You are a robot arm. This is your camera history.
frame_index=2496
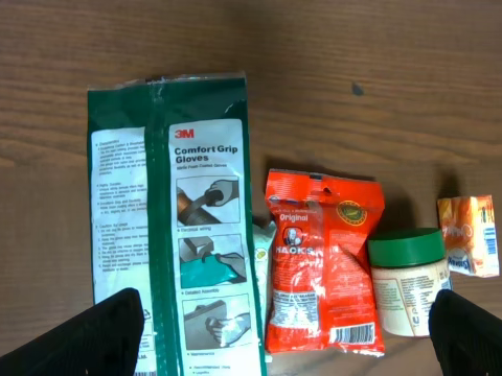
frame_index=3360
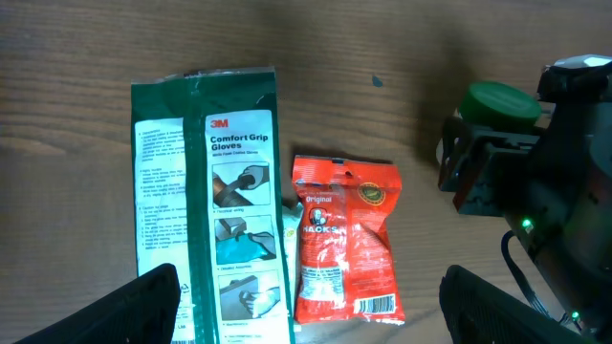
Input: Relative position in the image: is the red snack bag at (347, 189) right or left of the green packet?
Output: right
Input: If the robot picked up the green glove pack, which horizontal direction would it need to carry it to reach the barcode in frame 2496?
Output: right
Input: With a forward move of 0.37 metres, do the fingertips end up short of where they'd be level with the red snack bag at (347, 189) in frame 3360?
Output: No.
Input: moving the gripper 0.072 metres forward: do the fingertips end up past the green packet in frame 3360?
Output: No.
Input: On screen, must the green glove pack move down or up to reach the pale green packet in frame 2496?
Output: down
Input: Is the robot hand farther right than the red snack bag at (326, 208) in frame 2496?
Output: No.
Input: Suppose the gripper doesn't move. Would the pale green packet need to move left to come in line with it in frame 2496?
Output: No.
